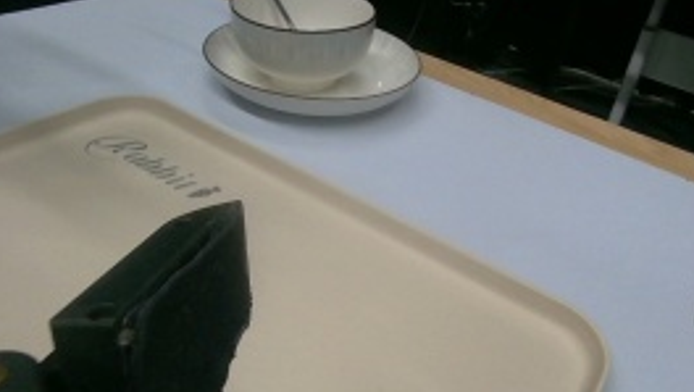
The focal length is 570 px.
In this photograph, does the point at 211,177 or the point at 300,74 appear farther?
the point at 300,74

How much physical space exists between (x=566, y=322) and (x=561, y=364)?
0.03 metres

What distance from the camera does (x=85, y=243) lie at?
1.064 feet

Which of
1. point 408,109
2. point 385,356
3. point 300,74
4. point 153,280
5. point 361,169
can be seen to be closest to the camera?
point 153,280

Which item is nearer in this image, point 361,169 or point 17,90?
point 361,169

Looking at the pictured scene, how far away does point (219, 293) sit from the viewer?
86mm

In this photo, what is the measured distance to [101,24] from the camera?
0.57 meters

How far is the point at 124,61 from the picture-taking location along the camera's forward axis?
0.52m

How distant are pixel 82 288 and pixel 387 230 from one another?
0.535 feet

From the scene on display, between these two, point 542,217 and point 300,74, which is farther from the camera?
point 300,74

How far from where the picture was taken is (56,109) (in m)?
0.44

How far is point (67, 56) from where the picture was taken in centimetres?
51.1

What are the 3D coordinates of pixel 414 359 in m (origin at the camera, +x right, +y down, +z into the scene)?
(0.033, 0.079, 0.273)

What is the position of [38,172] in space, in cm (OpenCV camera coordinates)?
(-18.6, -1.4, 37.3)

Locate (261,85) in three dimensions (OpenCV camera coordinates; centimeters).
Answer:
(-6.6, -8.7, 46.6)

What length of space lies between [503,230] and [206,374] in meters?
0.30

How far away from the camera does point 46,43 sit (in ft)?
1.74

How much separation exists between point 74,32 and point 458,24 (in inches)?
60.71

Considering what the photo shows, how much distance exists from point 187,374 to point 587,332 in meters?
0.25

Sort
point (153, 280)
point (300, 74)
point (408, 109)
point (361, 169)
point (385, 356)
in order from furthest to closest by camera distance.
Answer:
point (408, 109)
point (300, 74)
point (361, 169)
point (385, 356)
point (153, 280)

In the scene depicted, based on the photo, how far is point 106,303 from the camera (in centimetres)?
6.9

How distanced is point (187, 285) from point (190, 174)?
1.036ft

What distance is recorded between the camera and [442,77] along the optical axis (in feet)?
1.96
